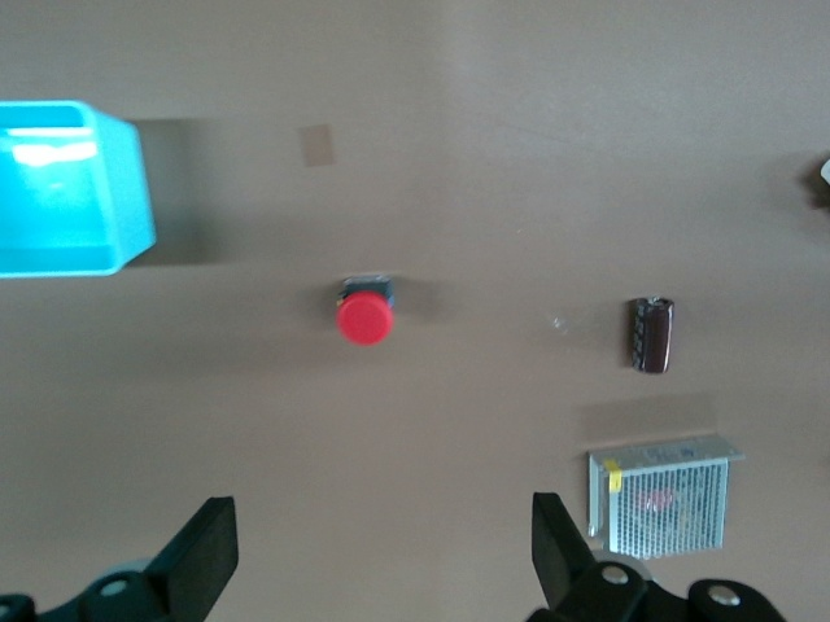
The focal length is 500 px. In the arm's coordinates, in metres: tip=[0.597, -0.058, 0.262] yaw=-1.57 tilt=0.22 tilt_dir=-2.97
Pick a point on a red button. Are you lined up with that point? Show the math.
Red button: at (365, 314)
Spot straight below the gripper: (392, 320)
Offset right in the image ≈ -0.019 m
Offset up in the image ≈ 0.006 m
Image right, in the arm's axes = (cos(yaw), sin(yaw)) = (cos(-1.57), sin(-1.57)) = (0.001, -1.000)
Image up, in the arm's axes = (-sin(yaw), cos(yaw)) = (1.000, 0.001)
Move = offset right × image right + offset up × image up = -0.019 × (0.001, -1.000) + 0.006 × (1.000, 0.001) = (0.006, 0.019) m
Target = tip + move = (0.597, -0.058) + (0.006, 0.019) = (0.603, -0.039) m
Length of the move = √(0.006² + 0.019²) = 0.01992 m
Lined up (within 0.02 m)? 0.01992 < 0.02, so yes
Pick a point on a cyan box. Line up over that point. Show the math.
Cyan box: at (75, 214)
Spot straight below the gripper: (392, 320)
Offset right in the image ≈ -0.247 m
Offset up in the image ≈ 0.074 m
Image right, in the arm's axes = (cos(yaw), sin(yaw)) = (cos(-1.57), sin(-1.57)) = (0.001, -1.000)
Image up, in the arm's axes = (-sin(yaw), cos(yaw)) = (1.000, 0.001)
Move = offset right × image right + offset up × image up = -0.247 × (0.001, -1.000) + 0.074 × (1.000, 0.001) = (0.074, 0.247) m
Target = tip + move = (0.597, -0.058) + (0.074, 0.247) = (0.671, 0.189) m
Length of the move = √(0.074² + 0.247²) = 0.258 m
Lined up before the move (within 0.02 m)? 0.258 ≥ 0.02, so no
